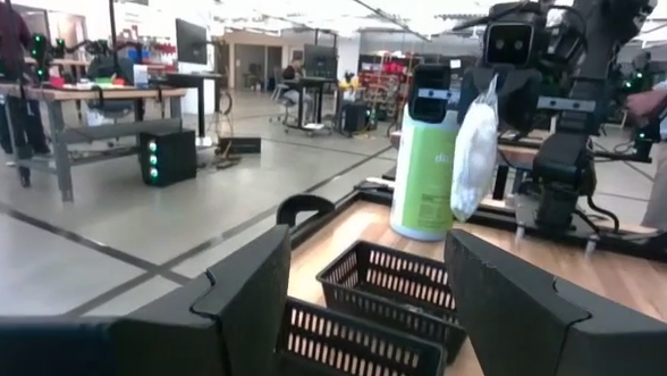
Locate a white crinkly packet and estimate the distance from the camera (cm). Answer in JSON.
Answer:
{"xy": [474, 159], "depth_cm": 28.2}

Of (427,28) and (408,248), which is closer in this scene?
(408,248)

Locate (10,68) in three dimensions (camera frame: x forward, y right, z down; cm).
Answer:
(309.8, -273.8, -101.1)

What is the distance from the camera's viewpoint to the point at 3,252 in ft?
7.090

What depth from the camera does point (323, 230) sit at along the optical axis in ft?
2.067

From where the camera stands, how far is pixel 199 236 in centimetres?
253.2

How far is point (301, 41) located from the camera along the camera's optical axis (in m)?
4.965

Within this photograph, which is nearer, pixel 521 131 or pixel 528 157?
pixel 521 131

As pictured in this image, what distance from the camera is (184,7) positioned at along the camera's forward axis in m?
4.574

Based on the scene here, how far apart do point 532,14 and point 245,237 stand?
2.395 metres

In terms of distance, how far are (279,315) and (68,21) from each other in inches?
196.83

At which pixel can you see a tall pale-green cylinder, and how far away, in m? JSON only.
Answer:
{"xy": [427, 165], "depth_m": 0.576}

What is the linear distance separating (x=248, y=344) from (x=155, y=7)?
17.300 feet

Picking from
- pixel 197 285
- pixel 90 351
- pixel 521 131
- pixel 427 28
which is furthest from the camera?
pixel 427 28

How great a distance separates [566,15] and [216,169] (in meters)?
3.987

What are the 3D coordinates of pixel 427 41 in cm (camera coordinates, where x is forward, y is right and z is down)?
(471.9, 120.9, -189.1)

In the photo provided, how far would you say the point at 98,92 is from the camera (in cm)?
272.9

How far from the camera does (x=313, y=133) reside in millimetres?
5718

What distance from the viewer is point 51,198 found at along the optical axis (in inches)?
119.32
